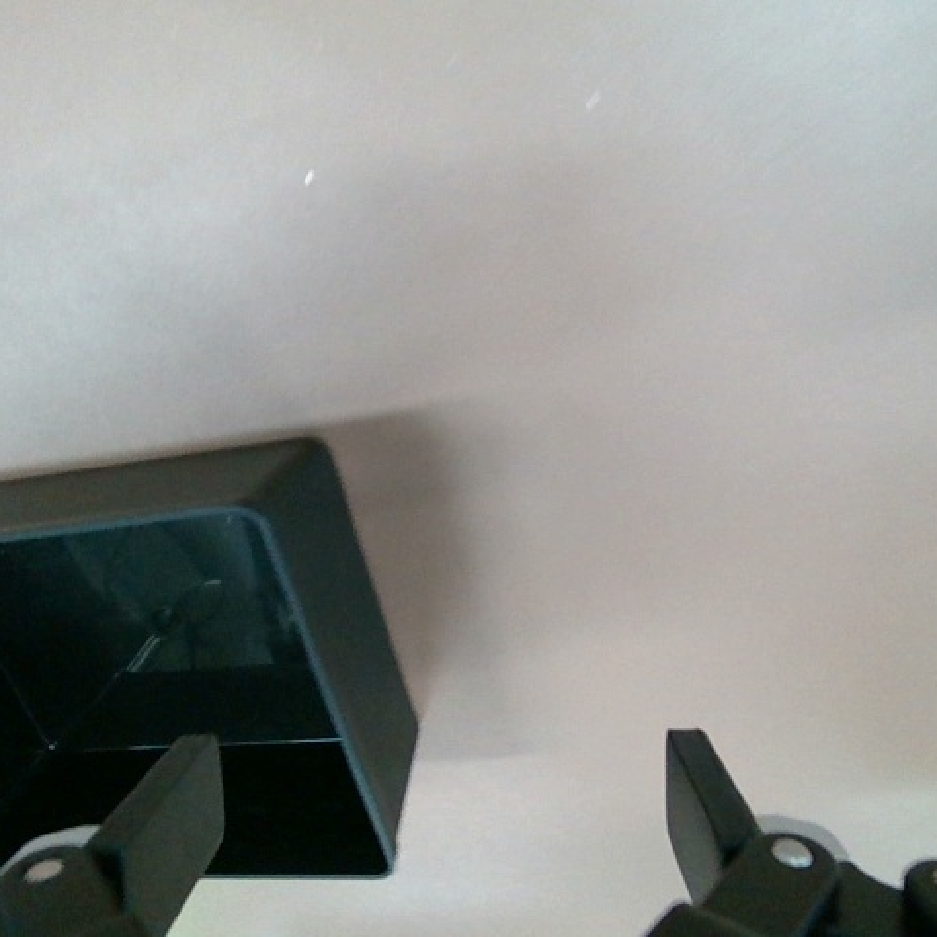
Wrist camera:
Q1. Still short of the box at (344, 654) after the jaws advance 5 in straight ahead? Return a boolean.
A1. True

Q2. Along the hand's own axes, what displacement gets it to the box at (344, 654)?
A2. 6.1 cm to the left / 5.4 cm down / 20.2 cm forward

